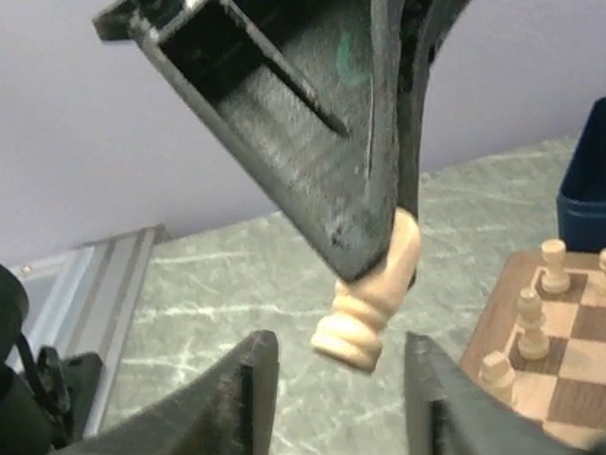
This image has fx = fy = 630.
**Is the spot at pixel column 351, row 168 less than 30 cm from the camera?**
yes

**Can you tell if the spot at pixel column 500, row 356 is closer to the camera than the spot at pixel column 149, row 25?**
no

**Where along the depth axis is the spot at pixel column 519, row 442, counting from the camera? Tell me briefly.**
Close to 7.6 cm.

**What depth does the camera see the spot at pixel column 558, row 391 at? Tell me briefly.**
It's about 30.8 cm away.

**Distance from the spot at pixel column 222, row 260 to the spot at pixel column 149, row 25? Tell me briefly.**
Just about 41.7 cm.

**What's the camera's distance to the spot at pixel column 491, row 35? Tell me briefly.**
Looks like 58.0 cm.

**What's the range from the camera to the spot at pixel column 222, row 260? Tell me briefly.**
I'd estimate 57.4 cm.

